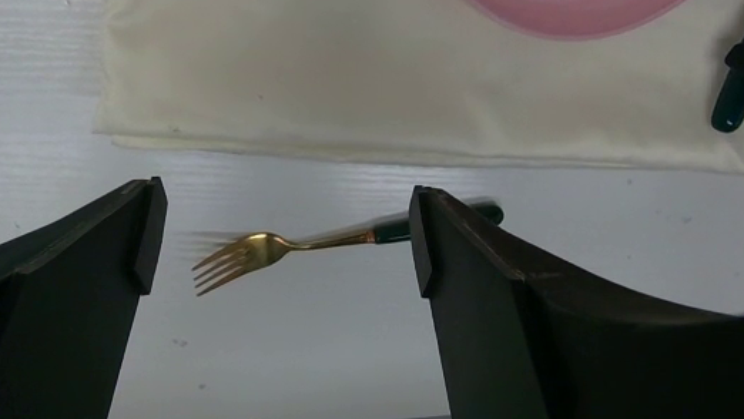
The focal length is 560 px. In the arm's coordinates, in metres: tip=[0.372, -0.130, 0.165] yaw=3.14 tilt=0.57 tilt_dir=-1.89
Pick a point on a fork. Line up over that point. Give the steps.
Fork: pixel (247, 254)
Going straight down, the gripper lands at: (239, 74)
Error right in the picture ~ 0.001 m
Error up in the picture ~ -0.111 m
Picture right, in the arm's axes = (cos(yaw), sin(yaw)) = (cos(3.14), sin(3.14)) = (-1.000, 0.002)
Picture up, in the arm's axes = (-sin(yaw), cos(yaw)) = (-0.002, -1.000)
Move = error right * picture right + error up * picture up = 0.001 * (-1.000, 0.002) + (-0.111) * (-0.002, -1.000) = (-0.001, 0.111) m
New position = tip + move = (0.372, -0.130) + (-0.001, 0.111) = (0.371, -0.019) m
Distance to move = sqrt((-0.001)**2 + 0.111**2) = 0.111 m
Already lined up (within 0.02 m)? 0.111 >= 0.02, so no
